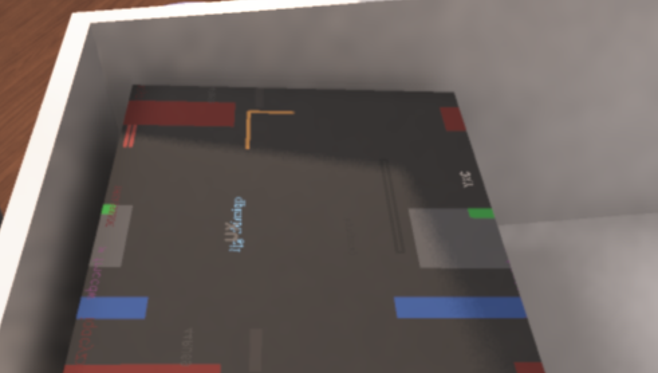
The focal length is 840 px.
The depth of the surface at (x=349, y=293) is 327 mm.
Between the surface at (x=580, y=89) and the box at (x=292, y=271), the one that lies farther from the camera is the surface at (x=580, y=89).
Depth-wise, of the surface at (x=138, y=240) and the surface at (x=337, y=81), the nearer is the surface at (x=138, y=240).
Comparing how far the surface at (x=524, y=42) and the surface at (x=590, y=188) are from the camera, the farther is the surface at (x=590, y=188).
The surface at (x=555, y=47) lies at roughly 447 mm from the camera.
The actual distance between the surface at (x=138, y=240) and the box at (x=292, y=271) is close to 65 mm.
